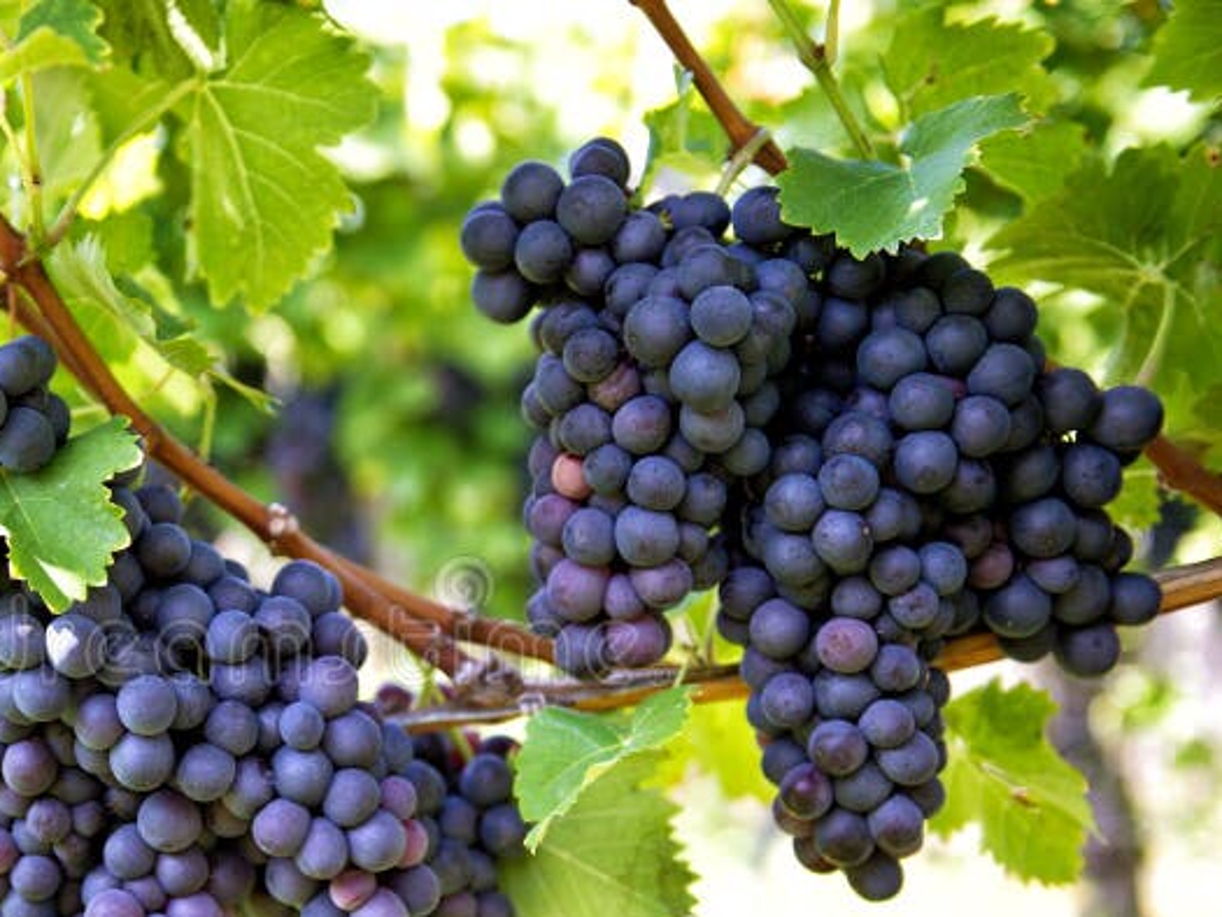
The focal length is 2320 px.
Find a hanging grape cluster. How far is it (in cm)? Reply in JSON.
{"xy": [804, 473], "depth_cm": 57.7}
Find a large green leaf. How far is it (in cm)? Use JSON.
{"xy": [587, 852], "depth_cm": 66.3}
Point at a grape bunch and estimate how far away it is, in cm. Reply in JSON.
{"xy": [119, 741], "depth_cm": 56.9}
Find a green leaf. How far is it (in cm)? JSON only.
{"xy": [17, 510], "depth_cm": 56.0}
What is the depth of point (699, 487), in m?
0.580
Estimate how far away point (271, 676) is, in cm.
59.4
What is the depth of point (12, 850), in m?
0.598
